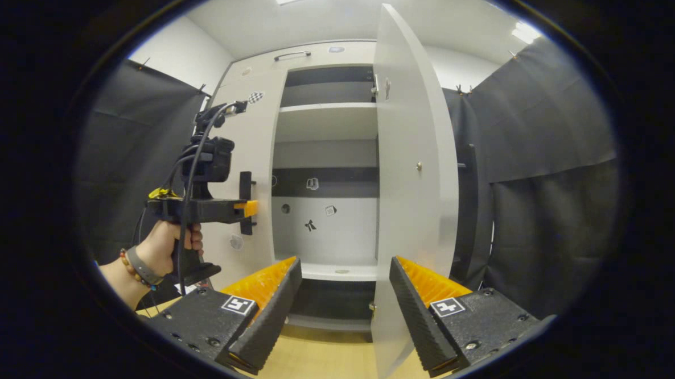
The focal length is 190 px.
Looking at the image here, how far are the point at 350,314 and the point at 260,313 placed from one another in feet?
2.00

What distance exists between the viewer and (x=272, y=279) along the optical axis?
0.11 m

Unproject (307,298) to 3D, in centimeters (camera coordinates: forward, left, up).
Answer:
(51.5, 10.9, -42.4)

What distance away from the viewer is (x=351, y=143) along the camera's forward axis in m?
0.61

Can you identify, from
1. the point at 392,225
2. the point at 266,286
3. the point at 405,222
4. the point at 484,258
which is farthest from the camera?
the point at 484,258

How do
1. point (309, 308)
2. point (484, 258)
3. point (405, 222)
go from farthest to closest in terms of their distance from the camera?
point (484, 258), point (309, 308), point (405, 222)

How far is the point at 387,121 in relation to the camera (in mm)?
274

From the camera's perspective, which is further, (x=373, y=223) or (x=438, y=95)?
(x=373, y=223)

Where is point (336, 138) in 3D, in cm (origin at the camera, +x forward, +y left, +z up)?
(59.5, 0.4, 19.6)

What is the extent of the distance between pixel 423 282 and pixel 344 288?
51.2 cm

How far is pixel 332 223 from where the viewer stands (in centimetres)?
61.6

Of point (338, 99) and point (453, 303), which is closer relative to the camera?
point (453, 303)

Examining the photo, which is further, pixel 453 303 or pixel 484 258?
pixel 484 258

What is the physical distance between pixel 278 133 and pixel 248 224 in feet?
1.15

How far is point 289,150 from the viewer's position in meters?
0.65

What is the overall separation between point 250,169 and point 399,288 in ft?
1.27

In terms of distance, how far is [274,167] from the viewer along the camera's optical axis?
2.153ft

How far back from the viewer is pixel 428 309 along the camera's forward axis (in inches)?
2.51

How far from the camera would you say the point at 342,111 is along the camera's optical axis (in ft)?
1.30

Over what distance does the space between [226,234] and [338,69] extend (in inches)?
22.64

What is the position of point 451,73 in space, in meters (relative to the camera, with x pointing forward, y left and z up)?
(0.858, -0.805, 0.964)

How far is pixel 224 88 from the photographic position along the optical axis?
411 mm

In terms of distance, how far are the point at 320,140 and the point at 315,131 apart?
0.09 metres
